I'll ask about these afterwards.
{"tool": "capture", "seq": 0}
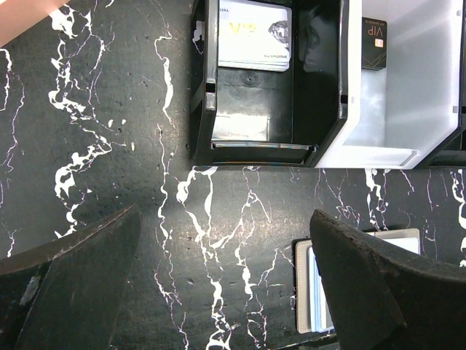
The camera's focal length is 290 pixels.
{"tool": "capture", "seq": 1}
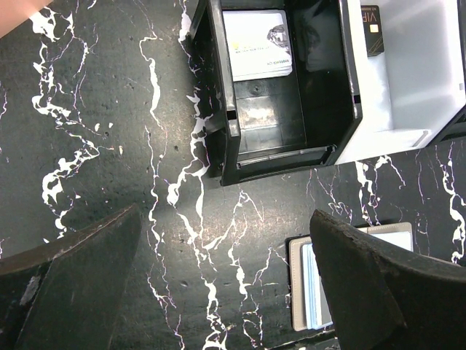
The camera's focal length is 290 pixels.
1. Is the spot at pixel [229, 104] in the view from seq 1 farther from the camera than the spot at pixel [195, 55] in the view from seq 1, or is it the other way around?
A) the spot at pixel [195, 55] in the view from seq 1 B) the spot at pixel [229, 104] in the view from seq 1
A) the spot at pixel [195, 55] in the view from seq 1
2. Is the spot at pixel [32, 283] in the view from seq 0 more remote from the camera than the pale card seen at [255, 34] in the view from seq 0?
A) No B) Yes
A) No
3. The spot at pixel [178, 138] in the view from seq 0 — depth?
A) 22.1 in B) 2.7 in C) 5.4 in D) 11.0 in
D) 11.0 in
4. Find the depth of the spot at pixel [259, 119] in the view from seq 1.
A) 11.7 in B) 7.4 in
A) 11.7 in
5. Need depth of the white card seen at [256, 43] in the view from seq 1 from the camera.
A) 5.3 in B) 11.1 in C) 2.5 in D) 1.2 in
B) 11.1 in
